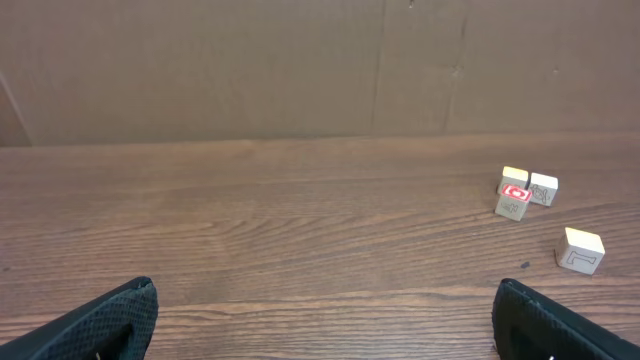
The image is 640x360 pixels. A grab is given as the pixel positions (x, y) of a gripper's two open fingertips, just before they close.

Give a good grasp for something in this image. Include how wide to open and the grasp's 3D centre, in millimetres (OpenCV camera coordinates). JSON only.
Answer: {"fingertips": [[545, 247], [606, 264]], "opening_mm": 53, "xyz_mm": [262, 78, 333]}

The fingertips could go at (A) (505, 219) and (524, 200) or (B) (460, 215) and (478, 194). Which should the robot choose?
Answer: A

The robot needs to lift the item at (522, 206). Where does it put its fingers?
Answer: [[489, 200], [534, 216]]

